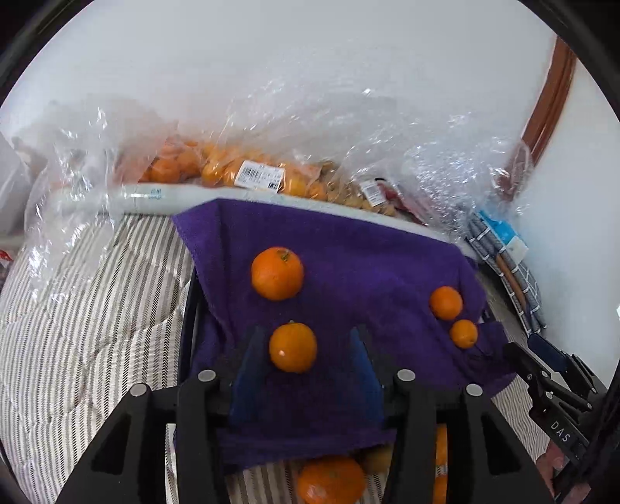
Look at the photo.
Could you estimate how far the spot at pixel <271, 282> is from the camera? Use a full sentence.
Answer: Measured from the camera, the spot at pixel <271, 282> is 0.175 meters away.
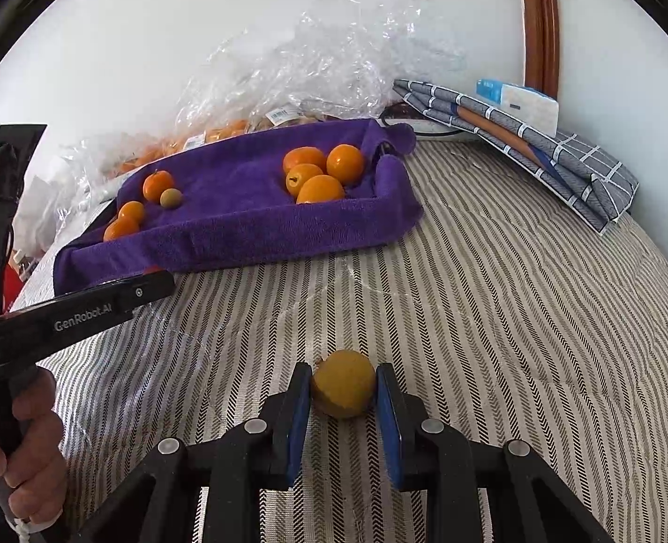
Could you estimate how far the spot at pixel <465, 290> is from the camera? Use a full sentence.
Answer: Measured from the camera, the spot at pixel <465, 290> is 0.155 meters away.
